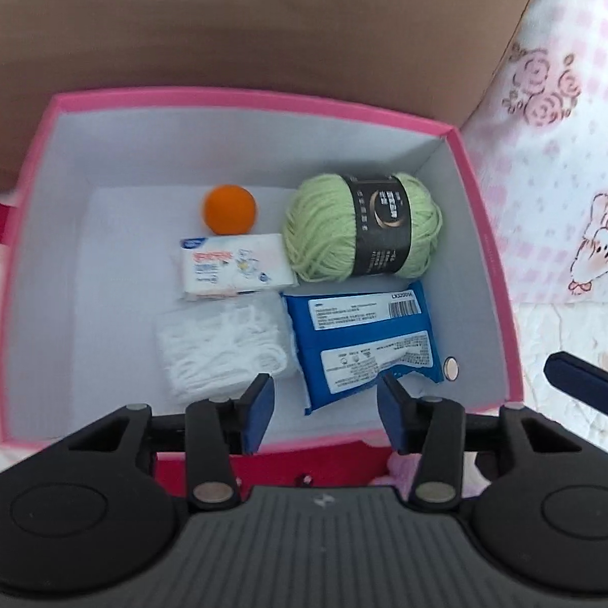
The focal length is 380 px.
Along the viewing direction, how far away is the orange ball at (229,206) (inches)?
around 10.0 in

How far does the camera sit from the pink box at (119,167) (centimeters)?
around 24.7 cm

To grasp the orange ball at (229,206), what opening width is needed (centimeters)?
around 3.9 cm

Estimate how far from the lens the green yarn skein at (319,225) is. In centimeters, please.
around 24.3 cm

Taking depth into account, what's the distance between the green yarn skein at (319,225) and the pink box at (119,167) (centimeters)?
around 16.1 cm

